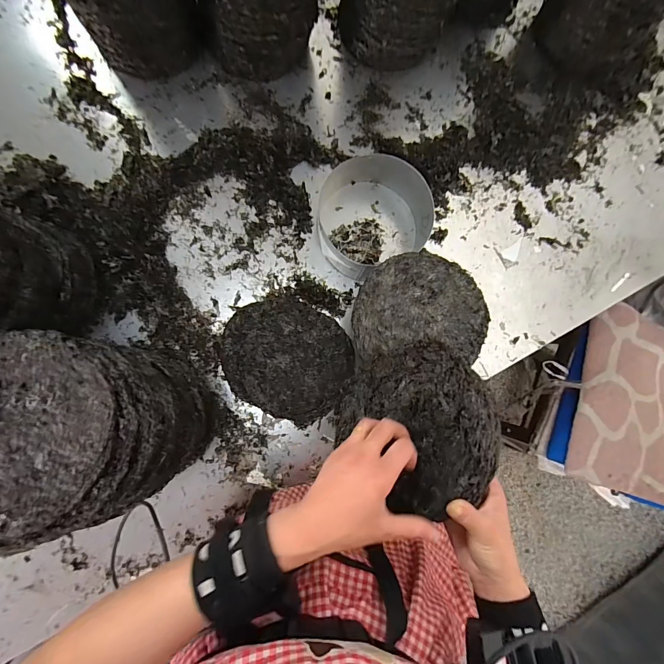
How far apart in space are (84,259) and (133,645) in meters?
0.537

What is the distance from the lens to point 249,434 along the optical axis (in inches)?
23.71

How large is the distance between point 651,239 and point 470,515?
0.762 m

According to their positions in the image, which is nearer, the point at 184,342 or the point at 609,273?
the point at 184,342

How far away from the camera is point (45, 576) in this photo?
54.3 centimetres

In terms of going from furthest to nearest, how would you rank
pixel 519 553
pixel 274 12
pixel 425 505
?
pixel 519 553 > pixel 274 12 > pixel 425 505

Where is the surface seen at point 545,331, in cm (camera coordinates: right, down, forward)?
(42.0, -0.1, 67.2)

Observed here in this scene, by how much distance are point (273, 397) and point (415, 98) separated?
0.665 metres

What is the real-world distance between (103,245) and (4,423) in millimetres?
368

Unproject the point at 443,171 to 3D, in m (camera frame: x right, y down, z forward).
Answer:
(0.221, -0.318, 0.676)

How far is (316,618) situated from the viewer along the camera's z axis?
0.332 meters

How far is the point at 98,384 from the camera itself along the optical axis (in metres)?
0.353

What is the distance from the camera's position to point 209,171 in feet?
2.109

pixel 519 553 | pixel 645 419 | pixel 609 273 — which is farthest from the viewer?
pixel 519 553

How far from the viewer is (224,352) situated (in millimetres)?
606

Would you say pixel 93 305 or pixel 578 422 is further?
pixel 578 422

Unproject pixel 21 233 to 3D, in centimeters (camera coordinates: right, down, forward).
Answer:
(-40.1, -12.6, 44.1)

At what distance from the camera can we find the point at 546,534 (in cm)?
132.7

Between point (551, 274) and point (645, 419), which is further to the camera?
point (645, 419)

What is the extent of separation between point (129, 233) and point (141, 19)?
0.325 metres

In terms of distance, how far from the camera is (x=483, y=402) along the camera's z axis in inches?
14.15

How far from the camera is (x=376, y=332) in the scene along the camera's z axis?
0.504m

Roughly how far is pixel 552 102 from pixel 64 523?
1.064m
